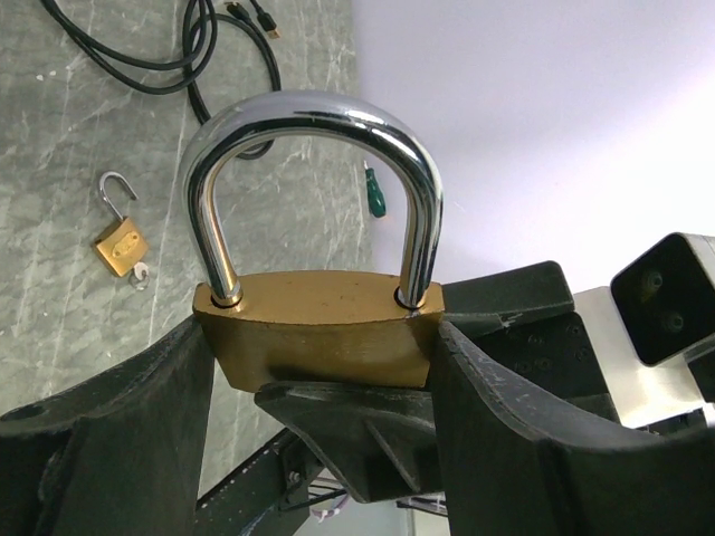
[request] Does the padlock @ <327, 326> surpass 10cm in width? Reply YES or NO.
[reply] NO.
